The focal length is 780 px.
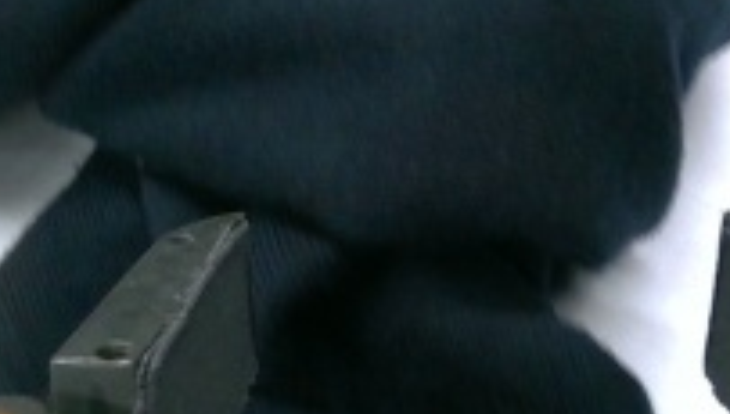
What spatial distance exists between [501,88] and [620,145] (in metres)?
0.027

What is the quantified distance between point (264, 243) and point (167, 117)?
39 mm

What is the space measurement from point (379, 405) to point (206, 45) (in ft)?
0.260

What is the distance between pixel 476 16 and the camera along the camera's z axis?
144 mm

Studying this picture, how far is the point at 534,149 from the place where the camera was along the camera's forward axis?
0.140 m

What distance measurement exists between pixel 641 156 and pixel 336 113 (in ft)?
0.198

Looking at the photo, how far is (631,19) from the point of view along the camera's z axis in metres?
0.144

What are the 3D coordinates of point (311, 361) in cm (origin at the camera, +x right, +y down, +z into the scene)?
(-0.9, 2.8, 14.2)

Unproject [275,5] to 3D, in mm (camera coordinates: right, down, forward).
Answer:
(-18, -40, 158)

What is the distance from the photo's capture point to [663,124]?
0.150 m

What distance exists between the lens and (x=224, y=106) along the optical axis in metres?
0.160

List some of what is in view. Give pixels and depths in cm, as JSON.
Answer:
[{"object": "garment", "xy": [375, 52], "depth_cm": 14.8}]

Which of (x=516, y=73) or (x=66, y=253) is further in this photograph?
(x=66, y=253)

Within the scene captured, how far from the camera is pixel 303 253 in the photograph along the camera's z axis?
0.141 meters

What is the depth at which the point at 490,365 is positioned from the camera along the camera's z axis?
0.126 m

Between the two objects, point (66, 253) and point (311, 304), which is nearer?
point (311, 304)

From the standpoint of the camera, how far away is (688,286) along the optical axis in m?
0.161
